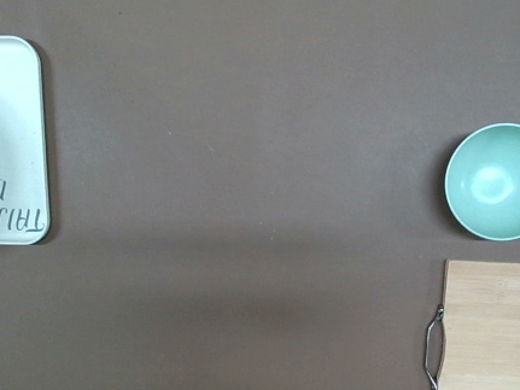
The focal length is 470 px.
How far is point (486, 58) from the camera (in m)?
0.565
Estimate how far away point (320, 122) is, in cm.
58.4
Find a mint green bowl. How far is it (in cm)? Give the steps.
Location: (503, 179)
Endpoints: (504, 123), (504, 239)
Span in pixels = 239 - 123 = 116 px
Actual span: about 13.4 cm
Distance from the camera = focal length * actual span / span in pixels = 470 * 13.4 / 116 = 54.3 cm
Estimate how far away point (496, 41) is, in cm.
56.2
